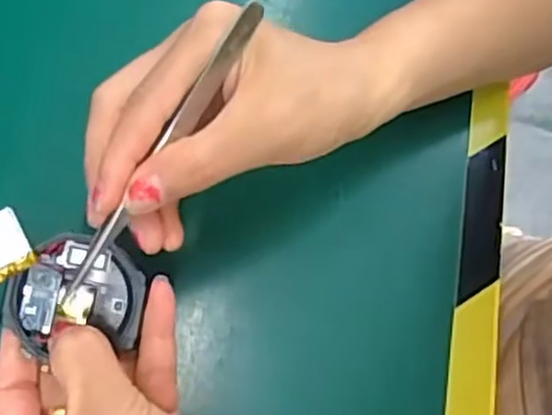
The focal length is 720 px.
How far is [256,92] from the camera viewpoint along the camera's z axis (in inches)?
9.92

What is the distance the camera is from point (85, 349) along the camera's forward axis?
0.773ft

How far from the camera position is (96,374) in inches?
9.08

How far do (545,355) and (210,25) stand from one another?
28.3 cm

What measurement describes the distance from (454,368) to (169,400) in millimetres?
128

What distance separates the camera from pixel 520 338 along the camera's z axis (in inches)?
17.72

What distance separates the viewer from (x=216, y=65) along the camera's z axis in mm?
252

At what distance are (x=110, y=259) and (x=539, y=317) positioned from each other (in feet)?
0.941

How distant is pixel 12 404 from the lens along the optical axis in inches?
9.78

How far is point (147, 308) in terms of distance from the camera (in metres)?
0.261

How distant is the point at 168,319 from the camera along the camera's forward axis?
26.2 centimetres

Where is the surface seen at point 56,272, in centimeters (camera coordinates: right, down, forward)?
(-8.2, 2.4, 26.1)

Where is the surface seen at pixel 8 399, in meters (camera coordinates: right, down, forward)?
(-0.095, 0.068, 0.249)

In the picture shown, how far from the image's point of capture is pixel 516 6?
0.338 meters

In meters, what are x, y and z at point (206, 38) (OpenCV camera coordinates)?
(-0.025, -0.059, 0.248)
